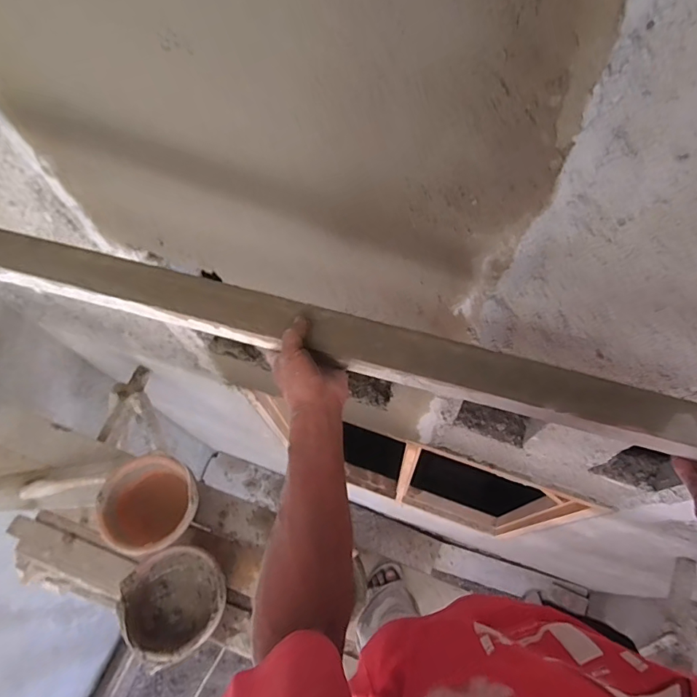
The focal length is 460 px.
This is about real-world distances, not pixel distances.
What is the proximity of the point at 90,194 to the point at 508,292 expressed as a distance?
635 mm

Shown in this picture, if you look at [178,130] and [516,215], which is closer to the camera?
[516,215]

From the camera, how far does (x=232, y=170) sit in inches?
22.74

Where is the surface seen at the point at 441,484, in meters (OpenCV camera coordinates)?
(0.512, 0.737, 2.397)

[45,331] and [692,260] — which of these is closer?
[692,260]

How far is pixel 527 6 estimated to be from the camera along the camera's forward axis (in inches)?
11.67

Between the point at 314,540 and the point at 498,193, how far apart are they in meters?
0.362

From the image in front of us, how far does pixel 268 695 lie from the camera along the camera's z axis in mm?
292

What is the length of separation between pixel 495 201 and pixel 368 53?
0.163 m

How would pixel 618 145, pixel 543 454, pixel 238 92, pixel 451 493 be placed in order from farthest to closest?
pixel 451 493, pixel 543 454, pixel 238 92, pixel 618 145

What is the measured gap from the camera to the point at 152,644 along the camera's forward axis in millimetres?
1173

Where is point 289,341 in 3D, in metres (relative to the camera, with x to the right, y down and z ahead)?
(-0.060, -0.006, 0.509)

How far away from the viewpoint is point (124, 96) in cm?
53.9

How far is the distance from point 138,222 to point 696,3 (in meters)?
0.733

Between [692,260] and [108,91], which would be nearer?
[692,260]

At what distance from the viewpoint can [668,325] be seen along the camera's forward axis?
0.506m

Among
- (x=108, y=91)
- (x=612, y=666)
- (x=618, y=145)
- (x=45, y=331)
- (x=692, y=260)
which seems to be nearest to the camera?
(x=612, y=666)

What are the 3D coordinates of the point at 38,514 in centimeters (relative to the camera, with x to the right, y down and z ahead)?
(-92.2, 50.8, 147.1)

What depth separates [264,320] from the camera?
1.817 feet

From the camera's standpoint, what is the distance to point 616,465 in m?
1.036

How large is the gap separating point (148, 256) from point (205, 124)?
0.435m

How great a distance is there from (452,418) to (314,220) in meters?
0.635

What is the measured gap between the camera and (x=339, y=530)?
43.7 cm
